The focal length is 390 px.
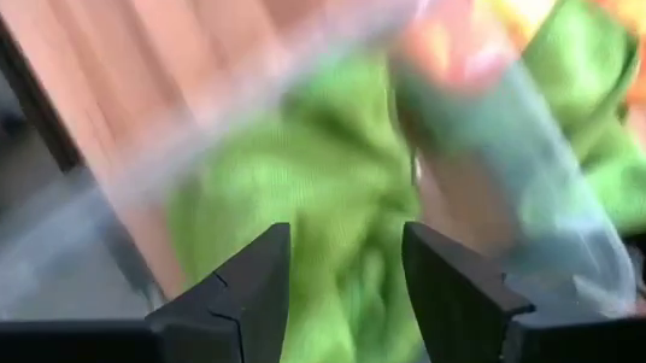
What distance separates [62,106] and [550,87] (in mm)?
338

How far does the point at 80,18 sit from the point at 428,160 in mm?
287

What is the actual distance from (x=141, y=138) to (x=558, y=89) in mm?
286

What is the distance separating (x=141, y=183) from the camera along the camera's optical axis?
310 mm

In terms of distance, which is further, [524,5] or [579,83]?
[524,5]

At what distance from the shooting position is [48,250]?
31.9 cm

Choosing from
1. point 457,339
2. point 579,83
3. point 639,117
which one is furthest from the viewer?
point 639,117

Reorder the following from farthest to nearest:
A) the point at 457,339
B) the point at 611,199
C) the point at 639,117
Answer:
1. the point at 639,117
2. the point at 611,199
3. the point at 457,339

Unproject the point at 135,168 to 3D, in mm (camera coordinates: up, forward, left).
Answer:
(11, 308, 149)

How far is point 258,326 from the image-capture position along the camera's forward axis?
0.223ft

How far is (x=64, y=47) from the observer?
0.955ft

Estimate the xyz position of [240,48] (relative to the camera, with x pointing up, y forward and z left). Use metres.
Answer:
(0.102, 0.296, 0.063)

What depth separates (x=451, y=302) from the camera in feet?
0.26

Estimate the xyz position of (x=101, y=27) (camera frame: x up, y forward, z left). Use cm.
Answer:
(11.7, 29.0, 16.8)

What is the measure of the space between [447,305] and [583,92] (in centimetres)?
18.5

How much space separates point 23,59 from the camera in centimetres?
29.2

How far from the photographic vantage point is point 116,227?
31.5 centimetres

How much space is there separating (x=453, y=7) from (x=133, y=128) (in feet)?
0.85

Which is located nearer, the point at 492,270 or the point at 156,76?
the point at 492,270

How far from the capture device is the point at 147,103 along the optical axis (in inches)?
11.82

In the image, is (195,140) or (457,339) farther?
(195,140)

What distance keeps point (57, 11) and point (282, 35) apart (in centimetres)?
17.1

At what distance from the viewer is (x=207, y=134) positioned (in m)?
0.30
